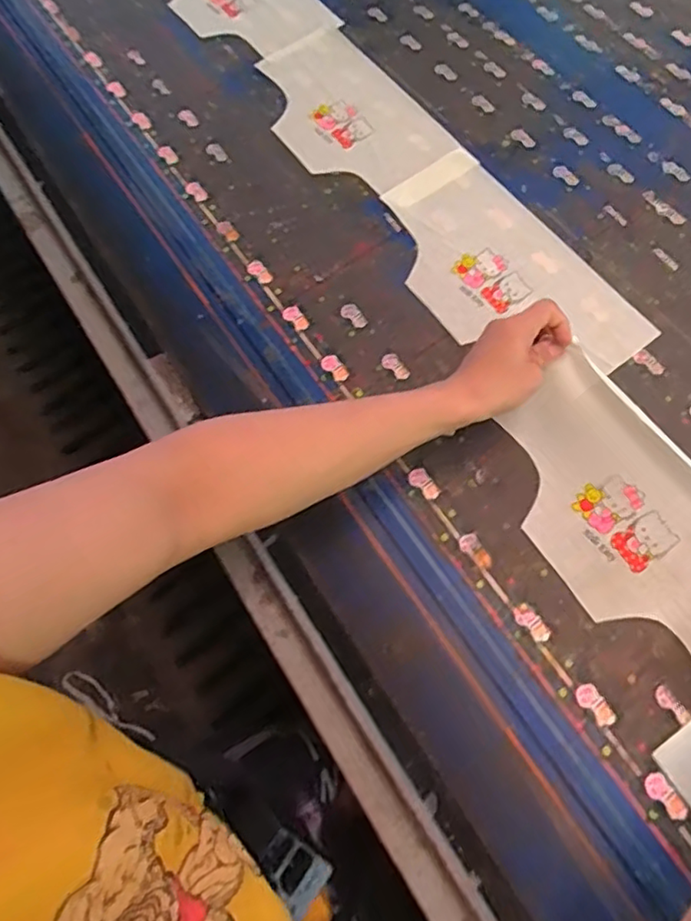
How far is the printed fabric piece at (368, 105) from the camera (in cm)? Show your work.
Endpoints: (277, 53), (408, 178)
Real span ≈ 23.2 cm
Span in pixels = √((408 - 277)² + (178 - 53)²) = 181 px
Focal length ≈ 600 px
Depth = focal length × real span / span in pixels = 600 × 23.2 / 181 = 76.9 cm
